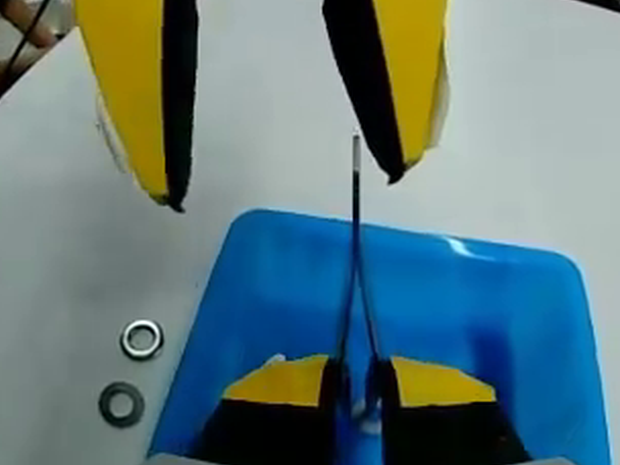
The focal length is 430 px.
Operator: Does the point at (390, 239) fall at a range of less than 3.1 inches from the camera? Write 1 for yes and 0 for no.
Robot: 0
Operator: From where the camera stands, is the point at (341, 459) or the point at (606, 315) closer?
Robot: point at (341, 459)
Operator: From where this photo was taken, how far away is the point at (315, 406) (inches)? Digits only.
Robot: 3.5
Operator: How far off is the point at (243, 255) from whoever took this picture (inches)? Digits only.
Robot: 5.6
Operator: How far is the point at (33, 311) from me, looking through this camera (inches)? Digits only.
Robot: 6.8
